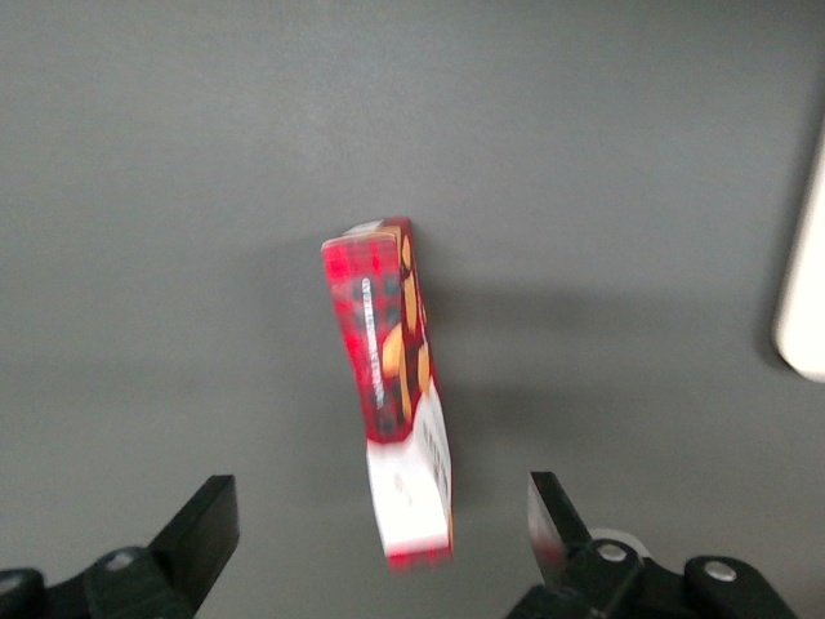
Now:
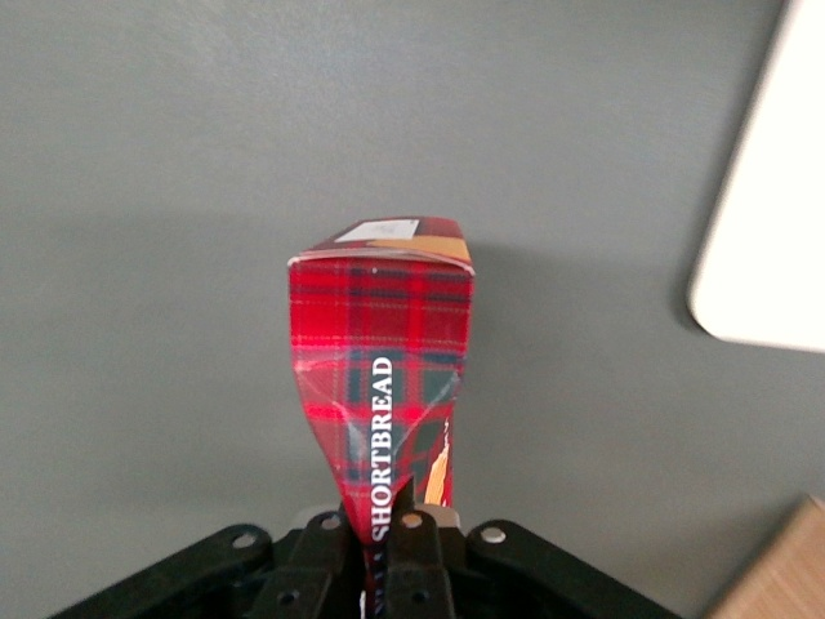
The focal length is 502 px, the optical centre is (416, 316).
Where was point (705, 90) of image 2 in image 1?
[765, 141]
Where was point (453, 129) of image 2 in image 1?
[525, 199]
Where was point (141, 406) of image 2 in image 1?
[257, 461]
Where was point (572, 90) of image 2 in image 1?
[634, 154]
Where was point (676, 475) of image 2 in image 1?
[780, 519]
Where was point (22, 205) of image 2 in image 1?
[166, 292]
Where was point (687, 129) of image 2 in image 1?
[750, 178]
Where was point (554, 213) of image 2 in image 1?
[626, 265]
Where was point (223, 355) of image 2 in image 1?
[328, 412]
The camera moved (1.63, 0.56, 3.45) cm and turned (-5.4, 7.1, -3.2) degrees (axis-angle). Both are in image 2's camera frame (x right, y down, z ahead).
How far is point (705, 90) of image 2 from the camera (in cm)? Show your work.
Match in image 1: (765, 141)
Lens distortion: small
With the camera's turn undone = (765, 141) rotated by (5.4, -7.1, 3.2) degrees = (699, 119)
Disparity in y = 119 - 90 = 29 px
Pixels from centre = 119 - 316 = -197 px
Depth = (focal length × move down - pixels from centre × move ahead) / disparity = (502 × 0.56 - (-197) × 3.45) / 29 = (281.12 - (-679.65)) / 29 = 960.77 / 29 = 33.1 cm
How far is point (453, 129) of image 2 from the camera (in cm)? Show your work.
Match in image 1: (525, 199)
Lens distortion: small
With the camera's turn undone = (525, 199) rotated by (5.4, -7.1, 3.2) degrees = (471, 155)
Disparity in y = 155 - 129 = 26 px
Pixels from centre = 155 - 316 = -161 px
Depth = (focal length × move down - pixels from centre × move ahead) / disparity = (502 × 0.56 - (-161) × 3.45) / 26 = (281.12 - (-555.45)) / 26 = 836.57 / 26 = 32.2 cm
